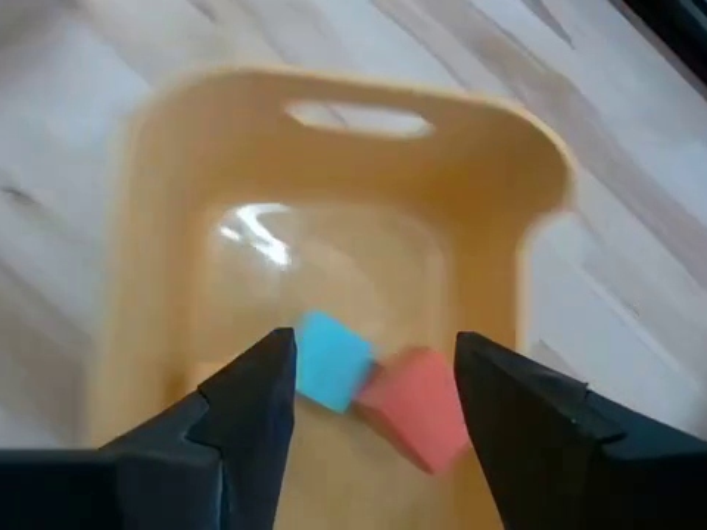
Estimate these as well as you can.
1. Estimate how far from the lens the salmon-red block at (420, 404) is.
Roughly 6.2 in.
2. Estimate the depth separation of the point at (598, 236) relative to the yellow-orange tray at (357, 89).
I'd say 3.9 in.
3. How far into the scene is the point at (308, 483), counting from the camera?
Maybe 7.7 in.
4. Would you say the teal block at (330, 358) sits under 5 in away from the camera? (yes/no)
No
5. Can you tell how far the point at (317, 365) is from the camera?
That's 7.0 in.
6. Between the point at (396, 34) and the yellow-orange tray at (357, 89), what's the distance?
Best guess: 4.4 in.
